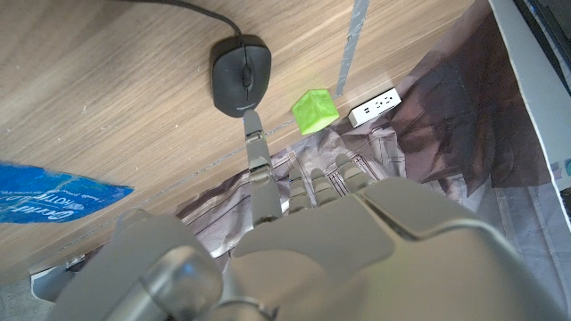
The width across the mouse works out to 56 mm.
